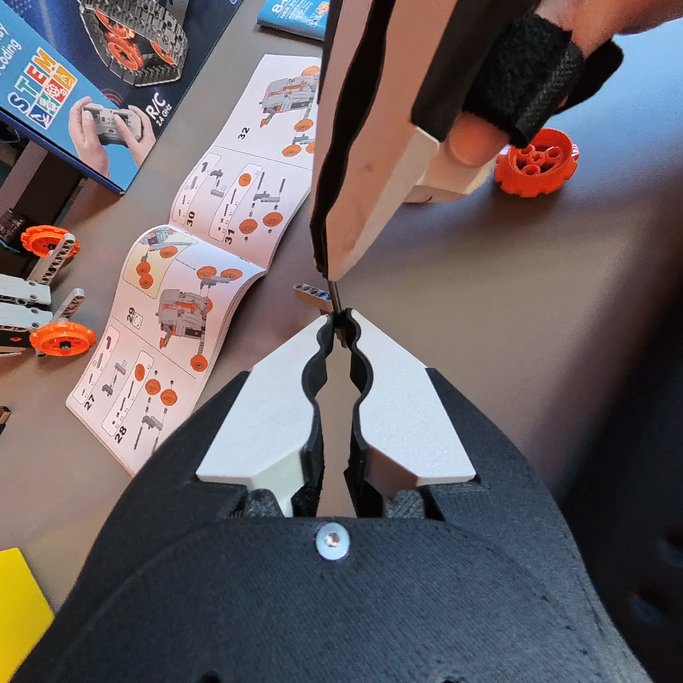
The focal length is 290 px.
Q: Does the spot at pixel x=478, y=3 lie farther from the camera than the spot at pixel x=601, y=343? (Y/N)
A: N
Q: What's nearer the camera in this picture, the spot at pixel x=405, y=456 or the spot at pixel x=310, y=94? Answer in a sentence.
A: Of the spot at pixel x=405, y=456 and the spot at pixel x=310, y=94, the one in front from the camera's view is the spot at pixel x=405, y=456.
Q: Estimate the true distance between the spot at pixel x=310, y=94 and the spot at pixel x=601, y=343. Answer in centimetres. Answer in a sentence.
A: The direct distance between the spot at pixel x=310, y=94 and the spot at pixel x=601, y=343 works out to 27.5 centimetres.
Q: Of the spot at pixel x=122, y=276 and the spot at pixel x=551, y=51, which sits deeper in the scene? Answer in a sentence.
A: For the spot at pixel x=122, y=276 versus the spot at pixel x=551, y=51, the deeper object is the spot at pixel x=122, y=276.
